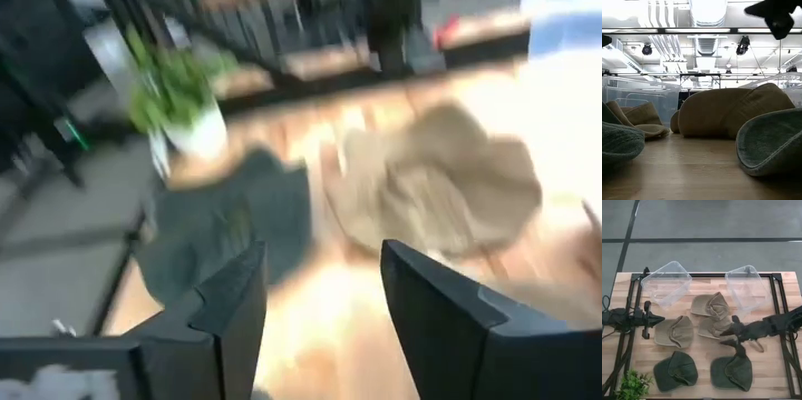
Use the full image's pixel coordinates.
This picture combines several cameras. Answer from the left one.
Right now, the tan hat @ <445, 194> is 298 millimetres from the gripper tips.
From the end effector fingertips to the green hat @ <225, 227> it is 321 millimetres.
